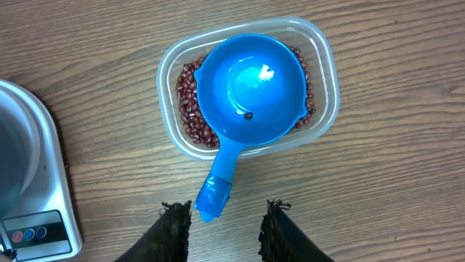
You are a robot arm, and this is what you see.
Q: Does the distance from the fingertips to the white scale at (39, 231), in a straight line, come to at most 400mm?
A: Yes
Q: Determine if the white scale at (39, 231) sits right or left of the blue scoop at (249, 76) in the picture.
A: left
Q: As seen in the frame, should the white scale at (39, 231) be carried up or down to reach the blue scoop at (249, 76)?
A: up
